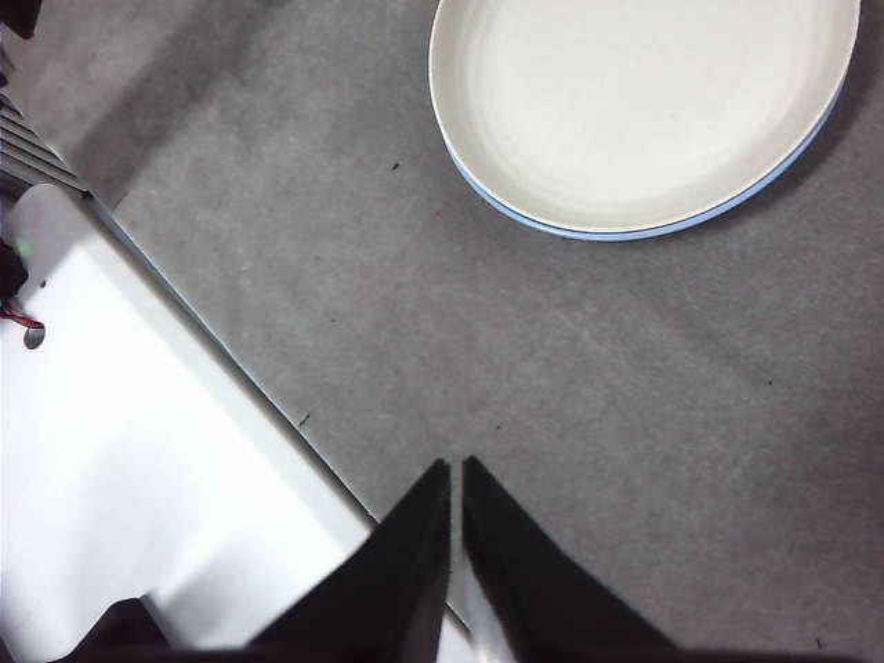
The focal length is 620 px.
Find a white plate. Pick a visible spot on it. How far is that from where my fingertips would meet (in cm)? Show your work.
Where the fingertips would meet: at (458, 479), depth ~ 12.3 cm
White plate: at (636, 97), depth ~ 32.3 cm
Forward = object depth - fingertip depth = 32.3 - 12.3 = 20.0 cm
Right of the fingertips ~ 9.4 cm
Down from the fingertips ~ -15.0 cm
Distance = sqrt(forward**2 + right**2 + down**2) = sqrt(20.0**2 + 9.4**2 + (-15.0)**2) = 26.7 cm
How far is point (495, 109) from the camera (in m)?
0.35
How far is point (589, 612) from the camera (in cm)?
7.2
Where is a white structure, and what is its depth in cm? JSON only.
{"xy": [125, 455], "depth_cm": 38.6}
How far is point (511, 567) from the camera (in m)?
0.08
